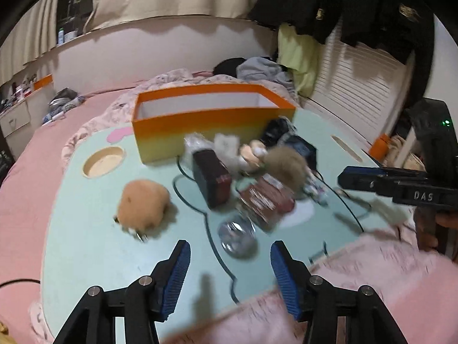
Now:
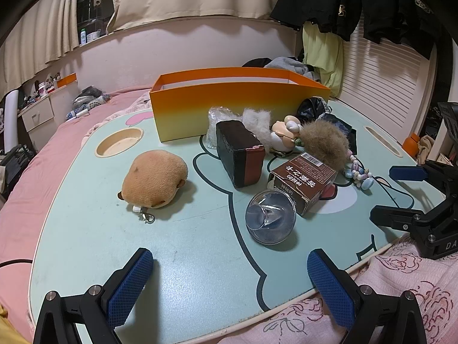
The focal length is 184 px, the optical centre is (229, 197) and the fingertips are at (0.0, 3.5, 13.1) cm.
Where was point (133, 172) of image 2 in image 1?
[126, 201]
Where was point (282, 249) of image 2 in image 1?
[248, 259]
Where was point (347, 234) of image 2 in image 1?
[301, 243]
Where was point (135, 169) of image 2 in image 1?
[127, 198]
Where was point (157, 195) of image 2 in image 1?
[149, 221]
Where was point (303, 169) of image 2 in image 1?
[265, 192]
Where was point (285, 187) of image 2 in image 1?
[249, 209]
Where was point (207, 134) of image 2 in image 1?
[183, 156]
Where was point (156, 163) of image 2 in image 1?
[145, 195]
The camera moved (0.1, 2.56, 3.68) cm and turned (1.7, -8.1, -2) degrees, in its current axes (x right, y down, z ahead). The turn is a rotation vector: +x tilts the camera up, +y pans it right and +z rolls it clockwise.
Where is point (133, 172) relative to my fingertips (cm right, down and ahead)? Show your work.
Same point in image 1: (126, 201)
Lens distortion: too large to triangulate
Estimated depth ≈ 13.1 cm
Right of the camera ≈ -7.6 cm
Down from the camera ≈ -2.0 cm
From the fingertips = (right, down, depth) - fingertips = (-7.6, -2.0, 13.1) - (0.0, 3.5, 13.1) = (-7.6, -5.5, 0.0) cm
Between the fingers? no
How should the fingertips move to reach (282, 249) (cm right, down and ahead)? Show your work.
Same point in image 1: (248, 259)
Lens distortion: small
Without the rotation = (248, 259) rotated by (-1.7, 8.1, 2) degrees = (273, 268)
Parallax in y = 268 - 249 = 19 px
Pixels from centre = 268 - 197 = 71 px
Depth = (focal length · move down - pixels from centre · move ahead) / parallax = (184 · 2.56 - 71 · 3.68) / 19 = (471.04 - 261.28) / 19 = 209.76 / 19 = 11.0 cm
Right of the camera ≈ 3.5 cm
Down from the camera ≈ 3.3 cm
From the fingertips = (right, down, depth) - fingertips = (3.5, 3.3, 11.0) - (0.0, 3.5, 13.1) = (3.5, -0.2, -2.1) cm
Between the fingers? maybe
